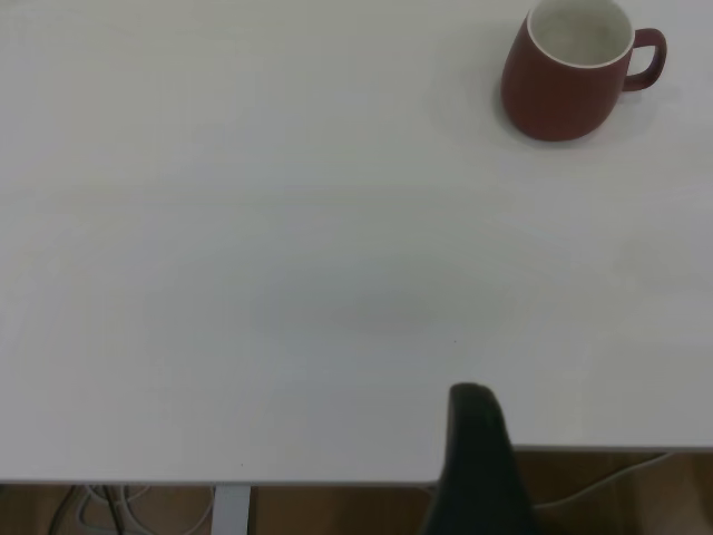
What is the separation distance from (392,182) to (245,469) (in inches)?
9.68

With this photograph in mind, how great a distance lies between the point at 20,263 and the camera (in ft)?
1.681

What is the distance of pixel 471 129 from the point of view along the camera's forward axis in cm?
56.9

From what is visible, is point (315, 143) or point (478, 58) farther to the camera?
point (478, 58)

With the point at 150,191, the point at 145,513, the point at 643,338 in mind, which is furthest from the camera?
the point at 145,513

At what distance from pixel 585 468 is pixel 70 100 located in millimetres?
1162

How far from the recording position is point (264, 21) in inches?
24.50

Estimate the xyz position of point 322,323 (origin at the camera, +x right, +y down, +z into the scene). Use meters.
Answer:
(-0.030, 0.035, 0.491)

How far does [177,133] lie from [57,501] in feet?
3.362

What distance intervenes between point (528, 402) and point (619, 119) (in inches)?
10.34

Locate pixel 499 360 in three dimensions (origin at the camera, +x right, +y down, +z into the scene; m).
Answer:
(0.095, 0.060, 0.480)

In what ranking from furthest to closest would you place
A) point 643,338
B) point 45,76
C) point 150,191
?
point 45,76, point 150,191, point 643,338

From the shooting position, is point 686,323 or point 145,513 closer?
point 686,323

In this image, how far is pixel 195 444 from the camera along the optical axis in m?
0.454

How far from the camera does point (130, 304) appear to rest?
1.633 ft

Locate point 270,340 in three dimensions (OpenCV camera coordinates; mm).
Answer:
(-67, 46, 486)

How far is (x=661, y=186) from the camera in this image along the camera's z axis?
0.544 m

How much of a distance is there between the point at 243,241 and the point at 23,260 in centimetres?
16.2

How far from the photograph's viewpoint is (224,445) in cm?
45.4

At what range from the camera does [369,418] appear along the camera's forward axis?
462mm

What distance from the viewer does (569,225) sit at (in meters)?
0.528

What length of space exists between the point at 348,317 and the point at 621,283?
20.3cm

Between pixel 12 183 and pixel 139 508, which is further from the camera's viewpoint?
pixel 139 508
